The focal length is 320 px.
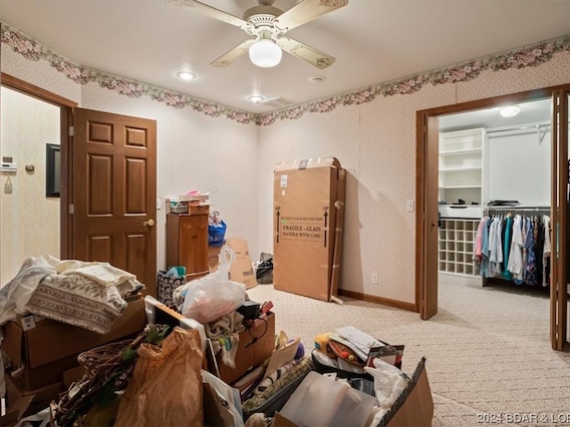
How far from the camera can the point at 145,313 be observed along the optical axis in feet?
6.03

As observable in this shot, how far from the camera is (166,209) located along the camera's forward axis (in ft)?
13.3

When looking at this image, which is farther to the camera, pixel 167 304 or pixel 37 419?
pixel 167 304

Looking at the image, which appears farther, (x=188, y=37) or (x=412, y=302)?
(x=412, y=302)

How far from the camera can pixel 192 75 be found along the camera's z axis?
3570mm

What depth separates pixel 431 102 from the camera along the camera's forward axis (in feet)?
11.1

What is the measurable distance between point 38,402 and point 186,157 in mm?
3230

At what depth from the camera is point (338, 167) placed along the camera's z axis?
411cm

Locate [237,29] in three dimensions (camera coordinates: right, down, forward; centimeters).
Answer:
(-39, -150, 261)

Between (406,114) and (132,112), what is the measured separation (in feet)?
10.3

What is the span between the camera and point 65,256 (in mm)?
3172

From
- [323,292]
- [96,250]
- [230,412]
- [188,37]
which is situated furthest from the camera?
[323,292]

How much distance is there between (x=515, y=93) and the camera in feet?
9.43

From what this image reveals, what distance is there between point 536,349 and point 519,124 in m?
3.76

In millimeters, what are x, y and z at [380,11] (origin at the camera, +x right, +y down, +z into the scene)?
(689, -1452, 2294)

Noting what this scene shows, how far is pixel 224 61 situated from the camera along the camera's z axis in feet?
8.60

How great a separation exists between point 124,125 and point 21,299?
2411mm

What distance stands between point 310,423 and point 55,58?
3.66 metres

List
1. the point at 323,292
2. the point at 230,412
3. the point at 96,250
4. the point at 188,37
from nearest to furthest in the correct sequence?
the point at 230,412
the point at 188,37
the point at 96,250
the point at 323,292

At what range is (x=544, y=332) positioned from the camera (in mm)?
2946

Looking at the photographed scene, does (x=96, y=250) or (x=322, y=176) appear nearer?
(x=96, y=250)

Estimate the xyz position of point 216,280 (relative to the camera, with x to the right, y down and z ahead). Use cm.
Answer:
(-38, 37, 178)

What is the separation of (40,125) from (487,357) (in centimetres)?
524
